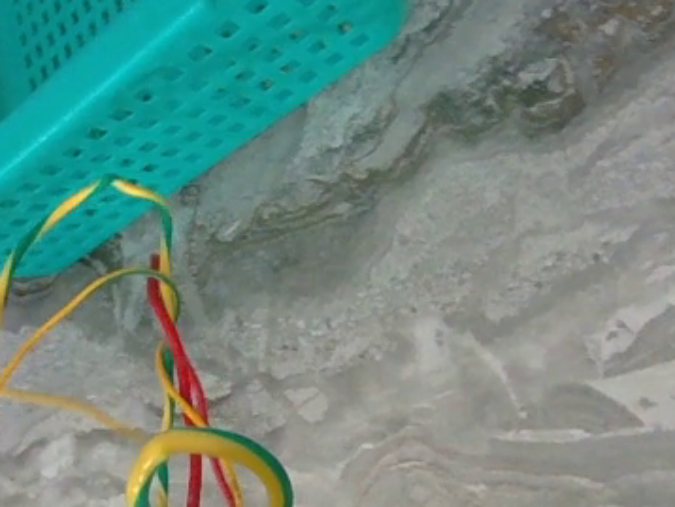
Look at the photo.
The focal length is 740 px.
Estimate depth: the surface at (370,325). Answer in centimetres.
24.4 cm
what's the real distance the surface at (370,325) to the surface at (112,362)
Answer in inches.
4.6 in
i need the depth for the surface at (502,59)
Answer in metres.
0.247 m
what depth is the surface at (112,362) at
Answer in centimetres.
29.4 cm
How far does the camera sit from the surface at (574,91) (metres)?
0.233 m
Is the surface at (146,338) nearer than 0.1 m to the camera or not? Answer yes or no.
no
